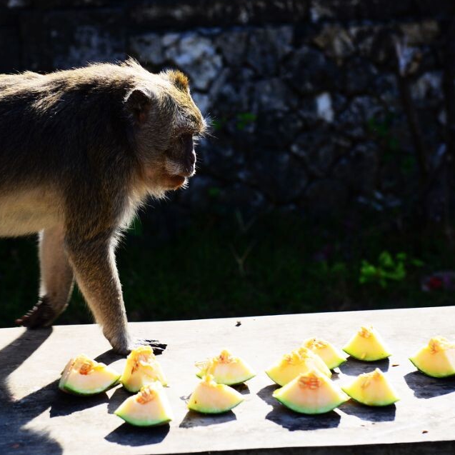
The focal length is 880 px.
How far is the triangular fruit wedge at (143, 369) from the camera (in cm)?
329.3
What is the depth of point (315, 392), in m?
3.05
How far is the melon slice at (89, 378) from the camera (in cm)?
326.4
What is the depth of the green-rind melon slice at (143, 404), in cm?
299.6
